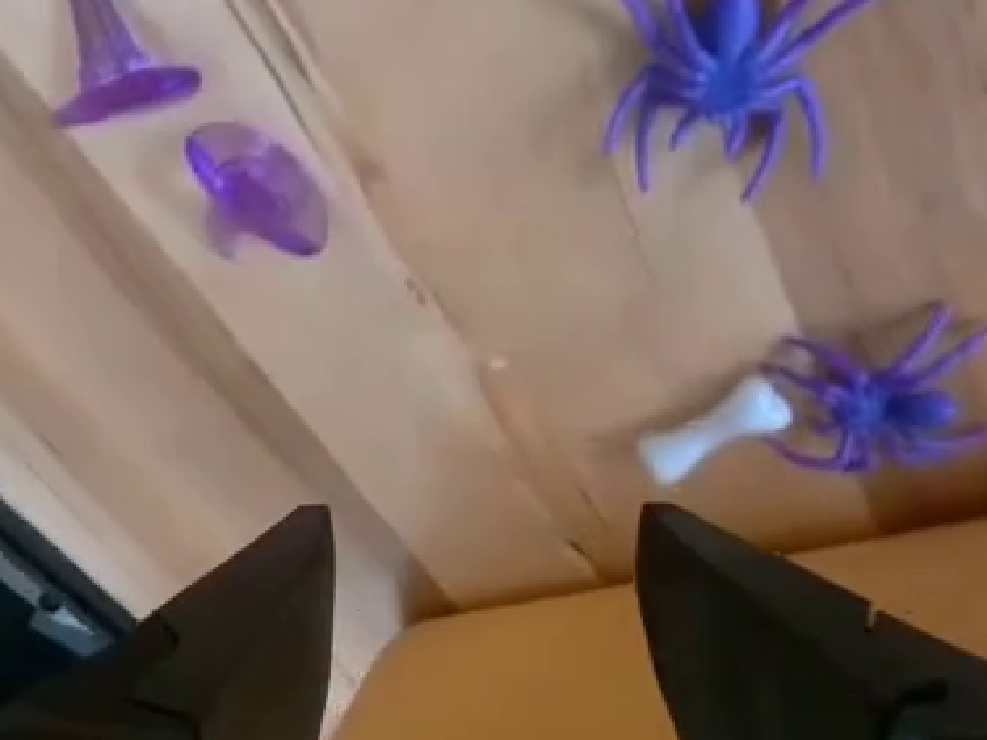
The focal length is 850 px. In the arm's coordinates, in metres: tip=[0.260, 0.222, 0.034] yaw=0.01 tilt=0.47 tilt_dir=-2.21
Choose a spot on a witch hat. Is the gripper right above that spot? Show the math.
Witch hat: pixel (111, 66)
Spot straight below the gripper: (555, 353)
Error right in the picture ≈ -0.070 m
Error up in the picture ≈ 0.040 m
Picture right, in the arm's axes = (cos(yaw), sin(yaw)) = (cos(0.01), sin(0.01)) = (1.000, 0.010)
Picture up, in the arm's axes = (-sin(yaw), cos(yaw)) = (-0.010, 1.000)
Move = error right · picture right + error up · picture up = -0.070 · (1.000, 0.010) + 0.040 · (-0.010, 1.000) = (-0.070, 0.039) m
Target = tip + move = (0.260, 0.222) + (-0.070, 0.039) = (0.190, 0.261) m
Length of the move = √((-0.070)² + 0.039²) = 0.080 m
Lined up (within 0.02 m)? 0.080 ≥ 0.02, so no
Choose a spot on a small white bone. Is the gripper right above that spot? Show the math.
Small white bone: pixel (712, 434)
Spot straight below the gripper: (555, 353)
Error right in the picture ≈ 0.027 m
Error up in the picture ≈ -0.011 m
Picture right, in the arm's axes = (cos(yaw), sin(yaw)) = (cos(0.01), sin(0.01)) = (1.000, 0.010)
Picture up, in the arm's axes = (-sin(yaw), cos(yaw)) = (-0.010, 1.000)
Move = error right · picture right + error up · picture up = 0.027 · (1.000, 0.010) + (-0.011) · (-0.010, 1.000) = (0.027, -0.011) m
Target = tip + move = (0.260, 0.222) + (0.027, -0.011) = (0.287, 0.211) m
Length of the move = √(0.027² + (-0.011)²) = 0.029 m
Lined up (within 0.02 m)? 0.029 ≥ 0.02, so no
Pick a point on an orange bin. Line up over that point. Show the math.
Orange bin: pixel (547, 696)
Spot straight below the gripper: (555, 353)
Error right in the picture ≈ 0.009 m
Error up in the picture ≈ -0.051 m
Picture right, in the arm's axes = (cos(yaw), sin(yaw)) = (cos(0.01), sin(0.01)) = (1.000, 0.010)
Picture up, in the arm's axes = (-sin(yaw), cos(yaw)) = (-0.010, 1.000)
Move = error right · picture right + error up · picture up = 0.009 · (1.000, 0.010) + (-0.051) · (-0.010, 1.000) = (0.010, -0.051) m
Target = tip + move = (0.260, 0.222) + (0.010, -0.051) = (0.270, 0.171) m
Length of the move = √(0.010² + (-0.051)²) = 0.052 m
Lined up before moving (within 0.02 m)? 0.052 ≥ 0.02, so no
